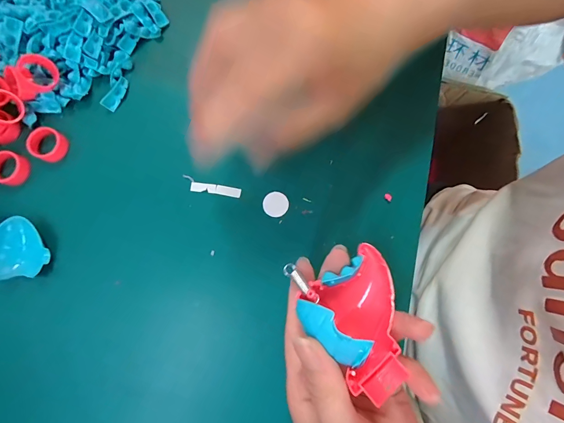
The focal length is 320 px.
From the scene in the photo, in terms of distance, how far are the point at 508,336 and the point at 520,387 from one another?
36mm

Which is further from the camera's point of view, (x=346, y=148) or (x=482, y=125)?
(x=482, y=125)

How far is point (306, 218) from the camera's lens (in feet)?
0.823

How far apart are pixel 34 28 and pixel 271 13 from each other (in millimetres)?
214

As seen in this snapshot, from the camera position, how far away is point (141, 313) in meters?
0.521

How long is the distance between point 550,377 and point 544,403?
0.054 feet

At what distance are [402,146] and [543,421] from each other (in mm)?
204

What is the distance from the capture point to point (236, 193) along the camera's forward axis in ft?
0.832

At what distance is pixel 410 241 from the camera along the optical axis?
24.9 centimetres

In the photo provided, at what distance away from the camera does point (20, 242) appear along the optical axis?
235 mm

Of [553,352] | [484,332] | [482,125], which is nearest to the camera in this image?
[553,352]

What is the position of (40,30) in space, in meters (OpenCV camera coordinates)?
(-0.190, -0.143, 0.249)

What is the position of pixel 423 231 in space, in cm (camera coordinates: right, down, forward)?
(17.0, 2.4, 37.9)

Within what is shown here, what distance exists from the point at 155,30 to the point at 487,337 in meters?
0.377

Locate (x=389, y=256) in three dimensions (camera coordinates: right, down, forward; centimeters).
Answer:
(8.3, 3.5, 24.4)

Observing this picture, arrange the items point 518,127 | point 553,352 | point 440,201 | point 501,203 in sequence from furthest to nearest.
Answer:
point 518,127 → point 440,201 → point 501,203 → point 553,352

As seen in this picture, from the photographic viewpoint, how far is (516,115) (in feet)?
2.153

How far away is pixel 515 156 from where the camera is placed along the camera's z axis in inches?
25.66

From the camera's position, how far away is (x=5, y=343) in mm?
352

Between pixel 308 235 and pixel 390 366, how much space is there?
4.45 inches

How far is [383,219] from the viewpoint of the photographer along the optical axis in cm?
25.2

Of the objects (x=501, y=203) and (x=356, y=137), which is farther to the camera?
(x=501, y=203)
